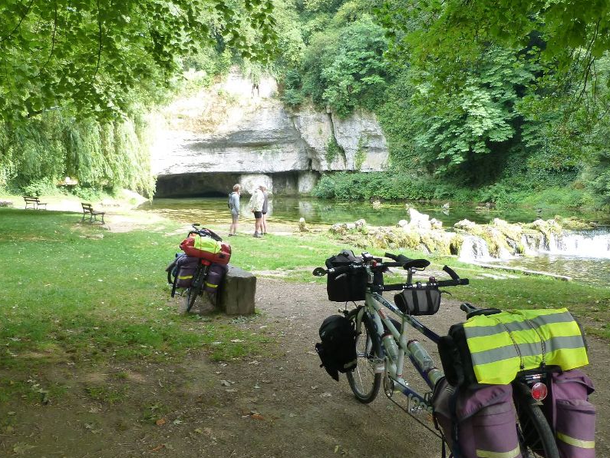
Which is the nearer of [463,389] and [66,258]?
[463,389]

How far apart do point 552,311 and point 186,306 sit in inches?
203

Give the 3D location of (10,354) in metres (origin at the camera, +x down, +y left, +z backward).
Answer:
(1.13, 2.67, -4.45)

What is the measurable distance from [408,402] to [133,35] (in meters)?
5.51

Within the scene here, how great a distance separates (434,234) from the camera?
16.4m

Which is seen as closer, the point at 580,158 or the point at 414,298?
the point at 414,298

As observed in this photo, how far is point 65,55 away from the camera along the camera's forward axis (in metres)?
5.65

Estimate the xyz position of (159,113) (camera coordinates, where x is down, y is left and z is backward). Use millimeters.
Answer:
(-5475, 6860, -23116)

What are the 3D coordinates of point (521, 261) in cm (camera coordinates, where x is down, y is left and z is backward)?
(96, -649, -1510)

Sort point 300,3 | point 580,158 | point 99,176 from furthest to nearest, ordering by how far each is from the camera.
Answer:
point 300,3
point 99,176
point 580,158

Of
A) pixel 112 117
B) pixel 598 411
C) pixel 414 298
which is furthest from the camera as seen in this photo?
pixel 112 117

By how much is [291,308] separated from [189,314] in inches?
56.6

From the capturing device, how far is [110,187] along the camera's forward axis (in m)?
17.8

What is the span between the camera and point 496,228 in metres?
17.4

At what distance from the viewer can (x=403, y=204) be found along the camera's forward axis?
3335 cm

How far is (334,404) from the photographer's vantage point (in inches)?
149

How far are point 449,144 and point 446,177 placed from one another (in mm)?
2897

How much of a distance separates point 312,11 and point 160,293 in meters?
32.1

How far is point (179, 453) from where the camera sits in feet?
9.93

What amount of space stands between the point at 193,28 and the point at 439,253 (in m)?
11.5

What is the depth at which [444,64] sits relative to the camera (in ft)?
22.8

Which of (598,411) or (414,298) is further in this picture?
(598,411)

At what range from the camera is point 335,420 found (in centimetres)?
353
